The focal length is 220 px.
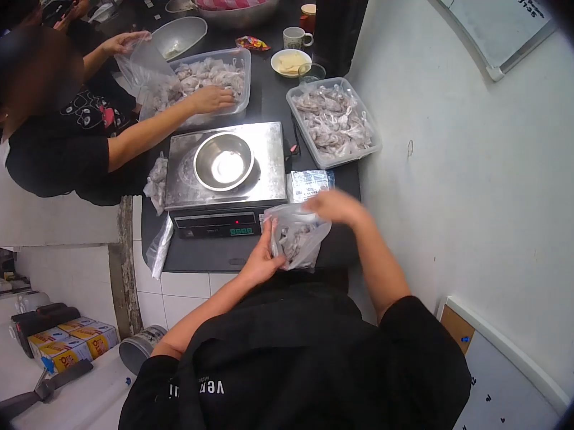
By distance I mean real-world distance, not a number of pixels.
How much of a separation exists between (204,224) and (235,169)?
7.10 inches

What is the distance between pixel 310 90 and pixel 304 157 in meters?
0.21

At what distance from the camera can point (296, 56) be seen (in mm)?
671

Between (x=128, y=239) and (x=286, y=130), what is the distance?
146.3 cm

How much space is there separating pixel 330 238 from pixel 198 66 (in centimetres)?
81.6

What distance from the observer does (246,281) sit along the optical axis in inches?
15.90

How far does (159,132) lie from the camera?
1.359 ft

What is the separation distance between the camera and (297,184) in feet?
2.14

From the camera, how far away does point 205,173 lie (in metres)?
0.52

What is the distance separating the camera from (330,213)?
1.327ft

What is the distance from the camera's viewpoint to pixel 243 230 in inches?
24.31

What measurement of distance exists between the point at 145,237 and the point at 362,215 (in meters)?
0.70

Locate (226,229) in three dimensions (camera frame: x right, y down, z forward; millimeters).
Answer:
(-174, 41, 616)

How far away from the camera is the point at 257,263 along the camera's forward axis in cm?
41.7

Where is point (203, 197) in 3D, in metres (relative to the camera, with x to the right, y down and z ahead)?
(-0.219, -0.047, 0.550)

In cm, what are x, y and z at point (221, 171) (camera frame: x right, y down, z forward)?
(-17.2, -11.6, 55.4)

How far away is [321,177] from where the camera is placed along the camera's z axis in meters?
0.65
